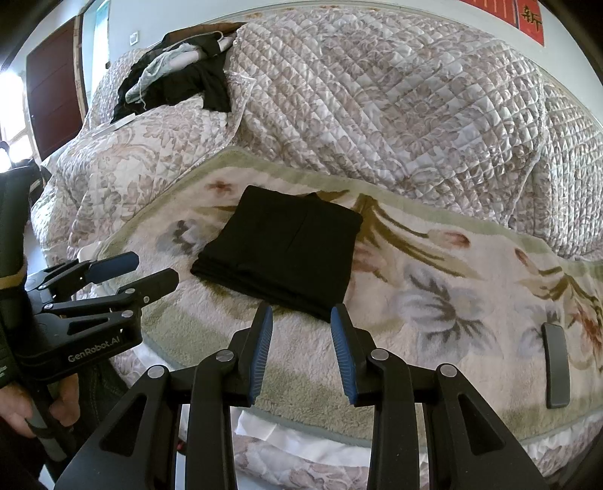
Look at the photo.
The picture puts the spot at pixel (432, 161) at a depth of 43.4 cm.
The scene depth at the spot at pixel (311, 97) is 47.3 cm.
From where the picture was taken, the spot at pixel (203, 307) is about 26.3 cm away.
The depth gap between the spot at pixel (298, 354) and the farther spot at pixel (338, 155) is 29.0 cm.
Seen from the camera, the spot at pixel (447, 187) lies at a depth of 45.8 cm.
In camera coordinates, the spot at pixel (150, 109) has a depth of 44.4 cm.
